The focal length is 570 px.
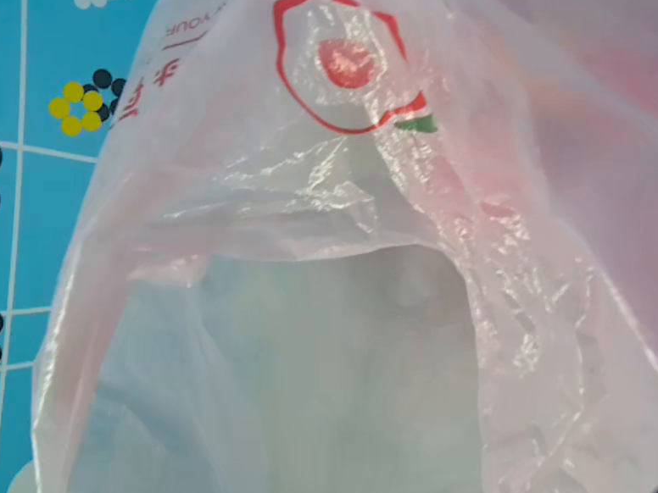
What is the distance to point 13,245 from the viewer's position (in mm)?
541

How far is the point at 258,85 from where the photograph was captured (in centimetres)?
16.2

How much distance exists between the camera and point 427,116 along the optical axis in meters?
0.142

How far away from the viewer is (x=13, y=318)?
55.8 cm

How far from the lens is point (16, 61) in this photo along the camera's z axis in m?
0.504

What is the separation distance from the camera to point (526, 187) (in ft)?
0.416

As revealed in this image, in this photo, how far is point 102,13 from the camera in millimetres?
534

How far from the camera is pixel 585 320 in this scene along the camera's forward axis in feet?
0.419

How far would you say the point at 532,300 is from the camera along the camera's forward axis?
139 millimetres
